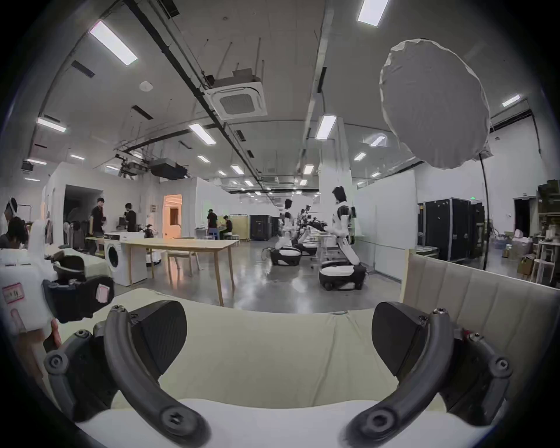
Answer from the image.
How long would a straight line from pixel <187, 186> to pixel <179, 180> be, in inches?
25.0 inches.
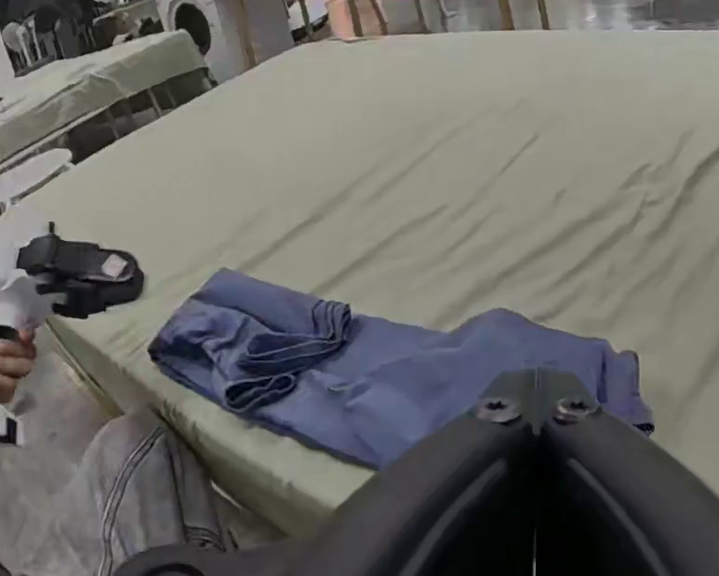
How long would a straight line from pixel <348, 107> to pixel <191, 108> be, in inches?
23.1 inches.
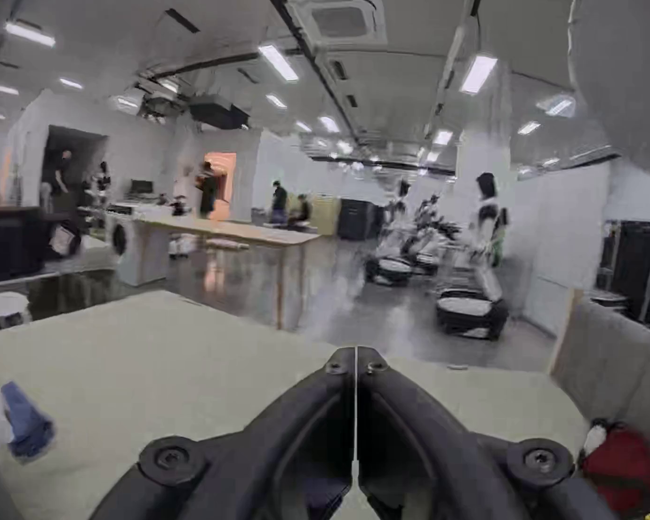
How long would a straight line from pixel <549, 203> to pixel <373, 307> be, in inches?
93.0 inches.
